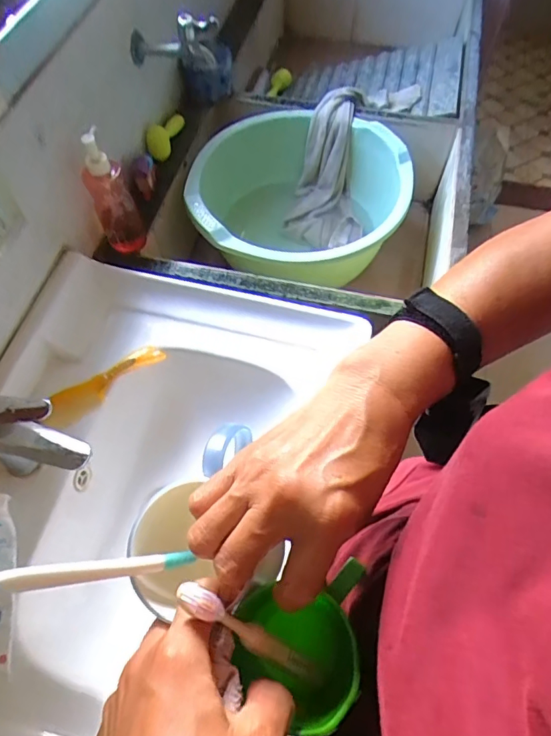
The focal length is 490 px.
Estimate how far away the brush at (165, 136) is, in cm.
89.1
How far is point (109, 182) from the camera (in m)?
0.696
